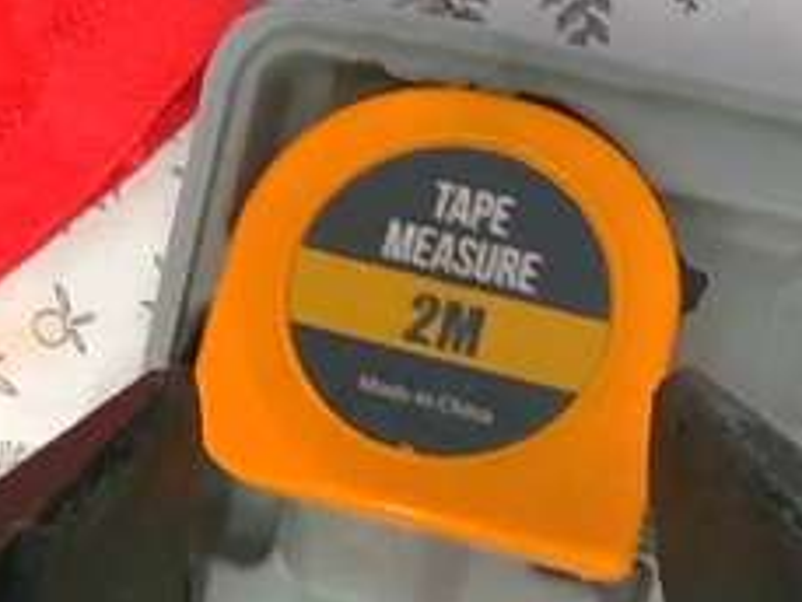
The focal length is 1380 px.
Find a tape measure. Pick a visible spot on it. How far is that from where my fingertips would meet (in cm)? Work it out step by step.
Where the fingertips would meet: at (419, 404), depth ≈ 14.9 cm
Tape measure: at (439, 337), depth ≈ 16.7 cm
Ahead = object depth - fingertip depth = 16.7 - 14.9 = 1.8 cm
Right of the fingertips ≈ 0.2 cm
Down from the fingertips ≈ -0.6 cm
Total distance = √(ahead² + right² + down²) = √(1.8² + 0.2² + (-0.6)²) = 1.9 cm
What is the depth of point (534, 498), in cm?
16.3
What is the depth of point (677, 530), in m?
0.132
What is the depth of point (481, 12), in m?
0.205
